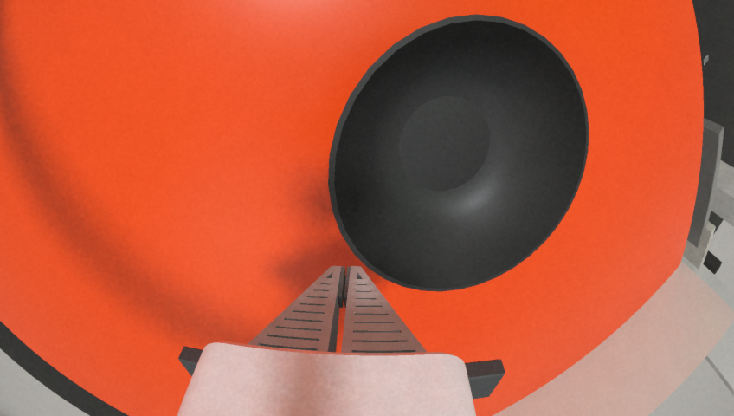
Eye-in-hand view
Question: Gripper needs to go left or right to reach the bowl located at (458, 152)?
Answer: Right

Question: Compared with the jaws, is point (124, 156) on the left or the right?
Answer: Left

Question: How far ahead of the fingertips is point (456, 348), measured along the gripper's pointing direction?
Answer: About 4.5 inches

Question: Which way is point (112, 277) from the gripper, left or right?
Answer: Left

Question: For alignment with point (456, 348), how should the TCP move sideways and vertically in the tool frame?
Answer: 4.7 inches right and 9.4 inches down

